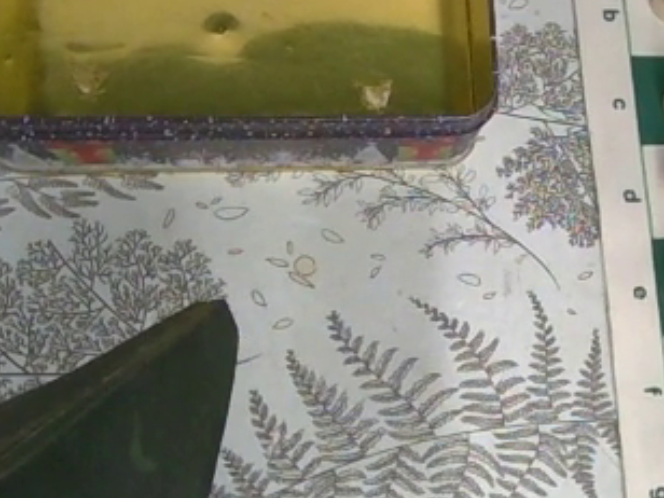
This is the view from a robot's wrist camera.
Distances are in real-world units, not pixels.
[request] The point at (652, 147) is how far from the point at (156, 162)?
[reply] ~182 millimeters
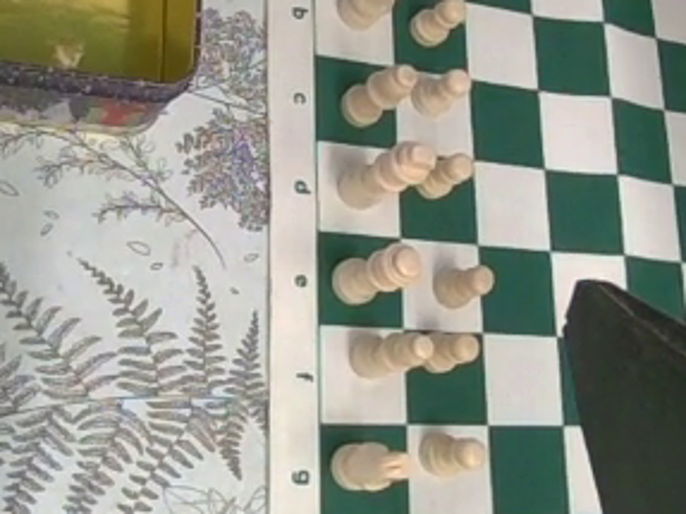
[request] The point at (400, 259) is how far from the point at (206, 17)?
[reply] ~128 millimeters
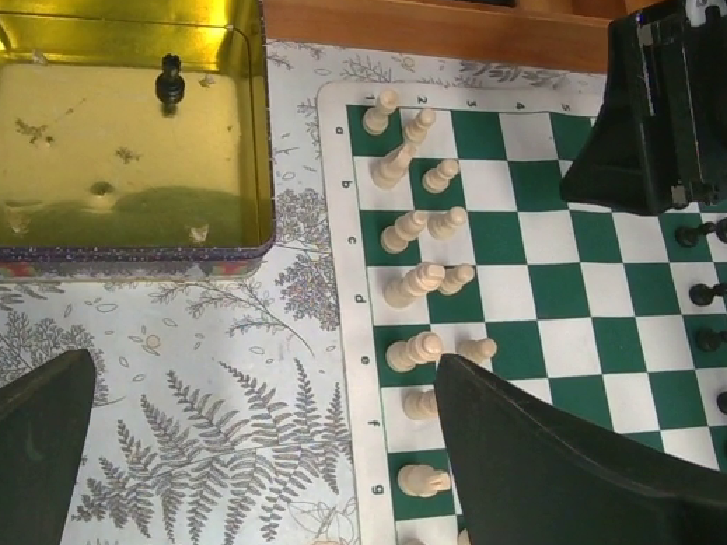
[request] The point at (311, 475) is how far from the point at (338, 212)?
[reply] ~158 millimeters
